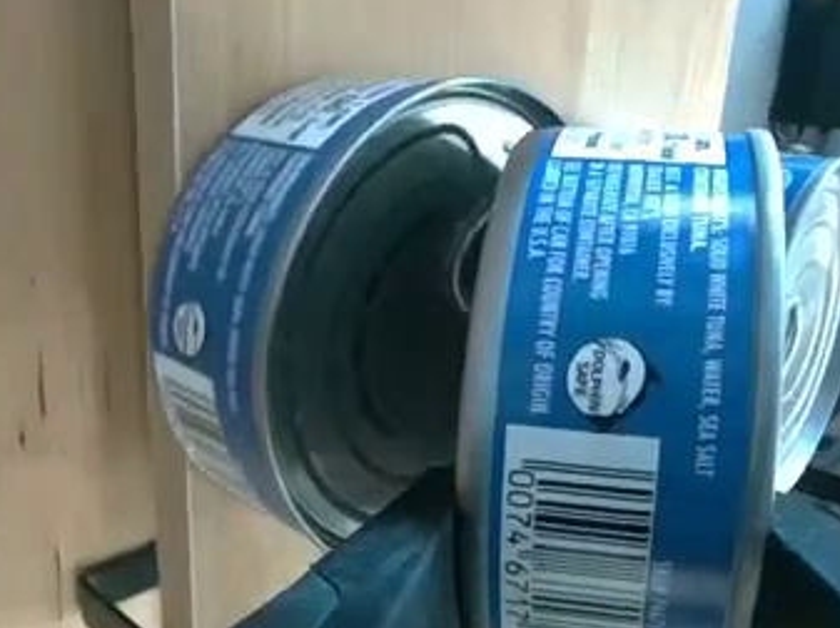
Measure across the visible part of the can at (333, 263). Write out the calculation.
Physical span ≈ 6.8 cm
Edges: (259, 503), (391, 80)
Apparent span = √((391 - 259)² + (503 - 80)²) = 443 px
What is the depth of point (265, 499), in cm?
12.4
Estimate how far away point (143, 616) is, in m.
0.186
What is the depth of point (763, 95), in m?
2.492
